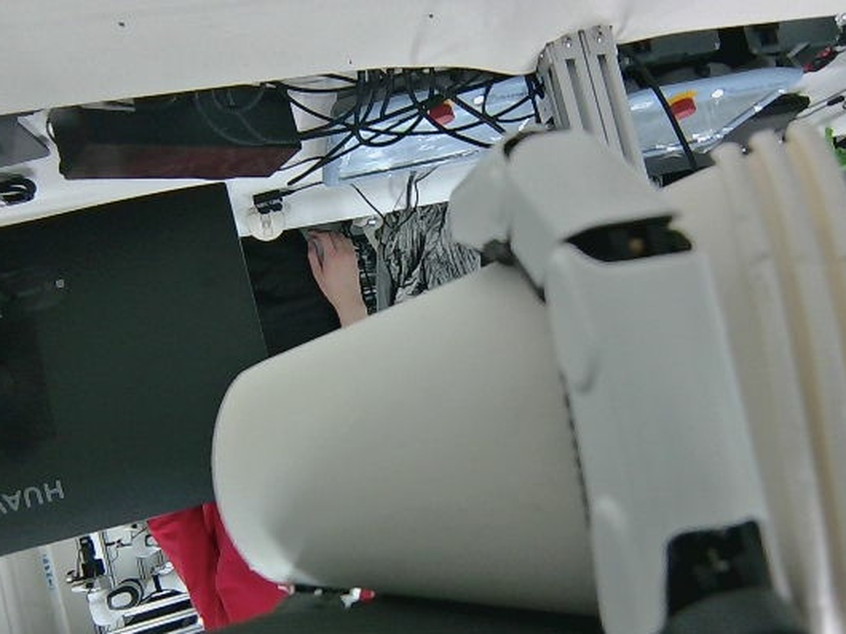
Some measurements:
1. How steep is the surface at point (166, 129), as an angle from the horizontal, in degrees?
85 degrees.
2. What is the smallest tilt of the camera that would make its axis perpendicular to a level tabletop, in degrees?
83 degrees.
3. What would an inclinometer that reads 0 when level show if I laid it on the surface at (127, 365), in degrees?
85 degrees.
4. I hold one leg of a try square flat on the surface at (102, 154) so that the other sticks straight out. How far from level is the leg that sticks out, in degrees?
85 degrees.
